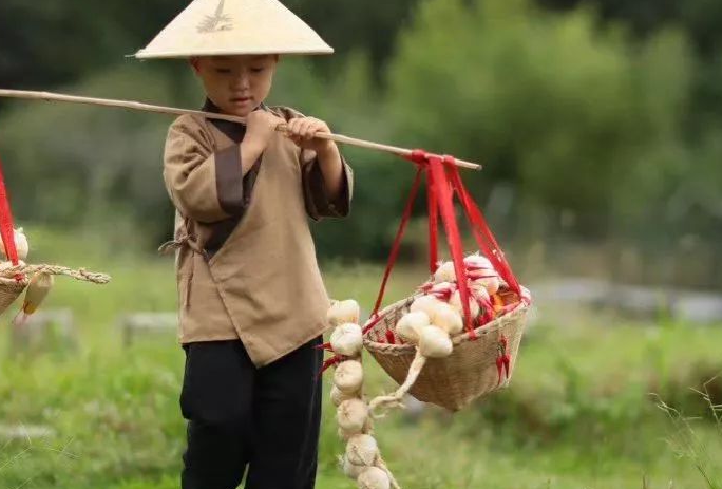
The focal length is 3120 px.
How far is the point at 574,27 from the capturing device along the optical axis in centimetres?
4020

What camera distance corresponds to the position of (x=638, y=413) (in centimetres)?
1447

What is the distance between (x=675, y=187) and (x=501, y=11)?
18.2 ft

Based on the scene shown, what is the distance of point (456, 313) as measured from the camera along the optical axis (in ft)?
24.5

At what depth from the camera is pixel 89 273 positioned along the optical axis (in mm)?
8535

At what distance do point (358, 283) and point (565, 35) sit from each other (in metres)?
24.5

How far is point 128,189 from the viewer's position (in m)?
36.2

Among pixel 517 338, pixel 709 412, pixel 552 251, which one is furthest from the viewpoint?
pixel 552 251

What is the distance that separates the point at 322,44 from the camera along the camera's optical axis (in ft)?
25.7

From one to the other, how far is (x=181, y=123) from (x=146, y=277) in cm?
1509

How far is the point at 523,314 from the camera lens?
7.73m

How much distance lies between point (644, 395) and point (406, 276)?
12.6 meters

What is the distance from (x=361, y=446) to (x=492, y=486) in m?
3.82

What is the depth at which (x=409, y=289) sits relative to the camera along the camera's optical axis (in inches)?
761

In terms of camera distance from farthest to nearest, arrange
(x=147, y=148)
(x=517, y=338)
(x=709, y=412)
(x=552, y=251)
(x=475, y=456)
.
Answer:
(x=147, y=148) > (x=552, y=251) > (x=709, y=412) > (x=475, y=456) > (x=517, y=338)

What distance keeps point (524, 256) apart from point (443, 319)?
17.0 m

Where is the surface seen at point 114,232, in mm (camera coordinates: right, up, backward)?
(-2227, 105, -28121)

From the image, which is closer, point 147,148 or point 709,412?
point 709,412

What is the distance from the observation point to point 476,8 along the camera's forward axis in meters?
46.3

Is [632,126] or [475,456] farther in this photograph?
[632,126]

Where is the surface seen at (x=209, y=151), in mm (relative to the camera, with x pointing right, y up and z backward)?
(-399, 245, -8204)

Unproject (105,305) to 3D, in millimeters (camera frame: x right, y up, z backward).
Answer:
(-1765, -422, -21459)

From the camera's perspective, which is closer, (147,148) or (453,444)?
(453,444)
